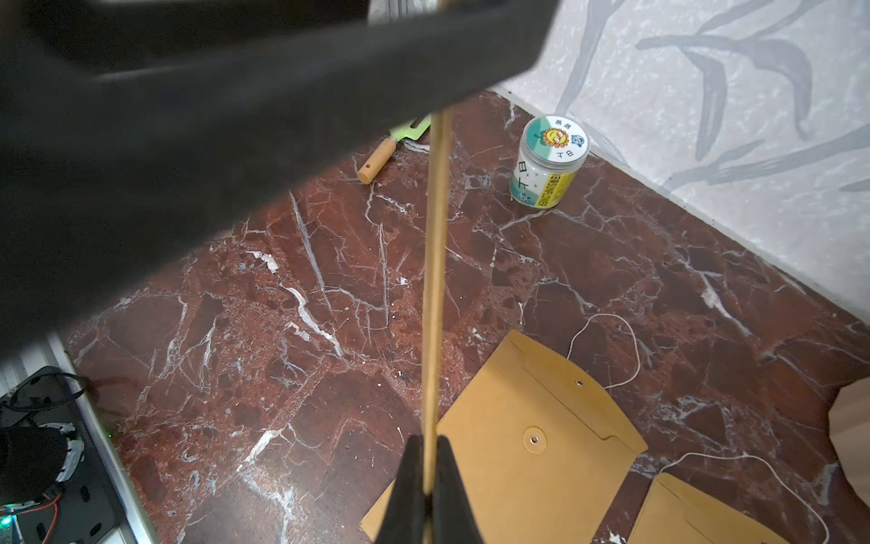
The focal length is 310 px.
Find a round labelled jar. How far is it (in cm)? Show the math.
Pixel: (554, 142)
Opposite edges: (518, 154), (577, 169)
Size in the image = sqrt((577 - 518)^2 + (169 - 154)^2) = 61 px
True size ≈ 7.4 cm
Depth = focal length * true size / size in the image = 310 * 7.4 / 61 = 37.6 cm
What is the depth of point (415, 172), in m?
0.478
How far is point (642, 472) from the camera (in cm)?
31.6
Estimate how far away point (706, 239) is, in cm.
42.6
